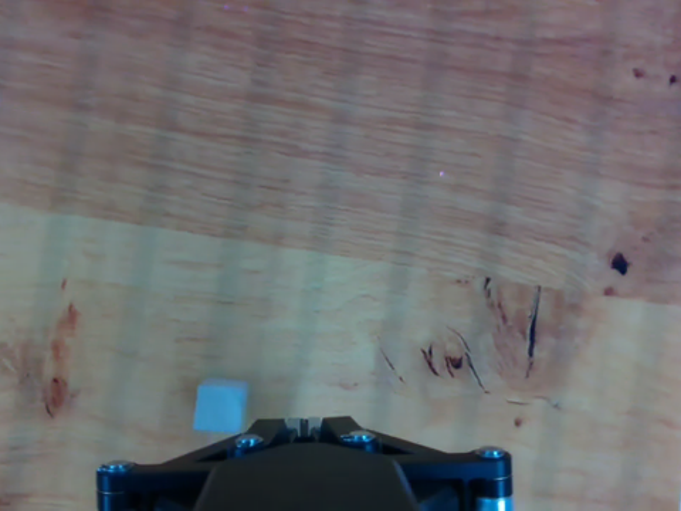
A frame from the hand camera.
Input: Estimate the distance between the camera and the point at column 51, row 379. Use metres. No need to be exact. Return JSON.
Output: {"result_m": 0.29}
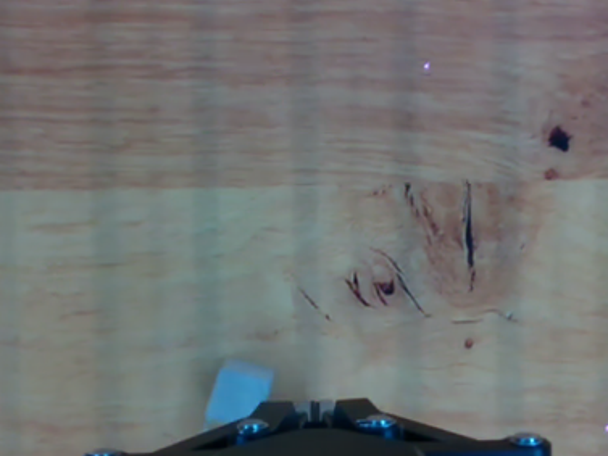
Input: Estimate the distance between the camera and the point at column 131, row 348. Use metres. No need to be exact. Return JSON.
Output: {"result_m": 0.29}
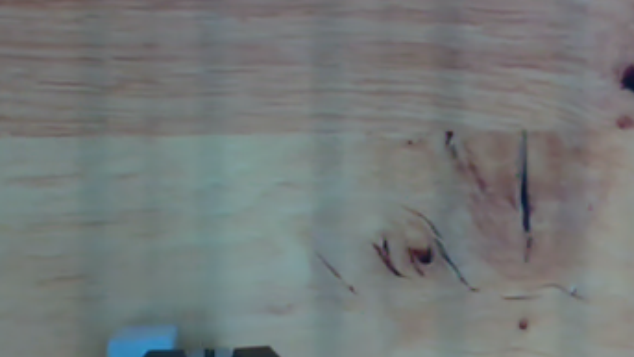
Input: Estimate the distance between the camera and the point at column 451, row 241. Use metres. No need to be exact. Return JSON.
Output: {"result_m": 0.29}
